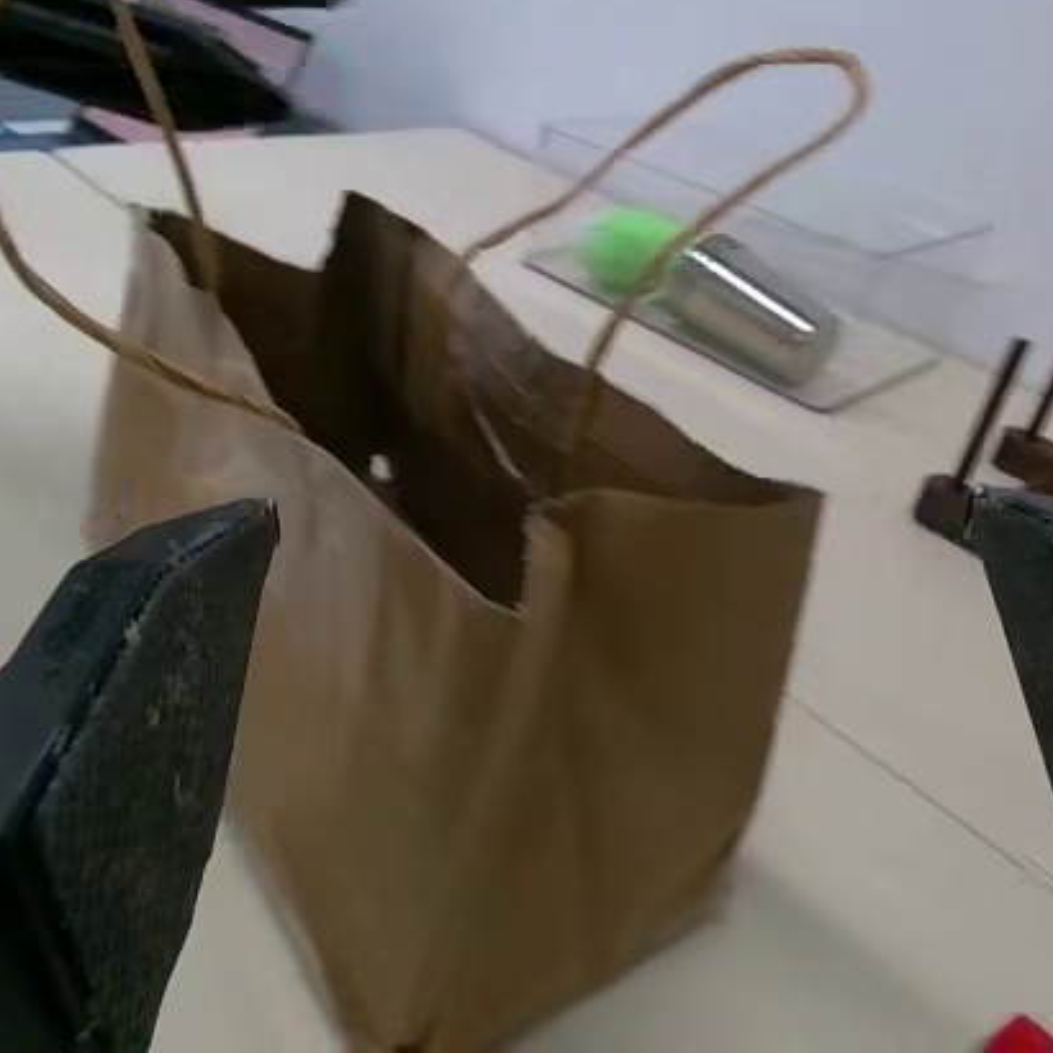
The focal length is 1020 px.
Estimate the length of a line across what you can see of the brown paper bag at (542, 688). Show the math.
Real span ≈ 21.1 cm
Edge pixels: (324, 263), (670, 937)
Span in pixels = √((670 - 324)² + (937 - 263)²) = 758 px
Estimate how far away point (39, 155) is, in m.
0.654
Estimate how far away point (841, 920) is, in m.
0.275
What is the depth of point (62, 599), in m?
0.075
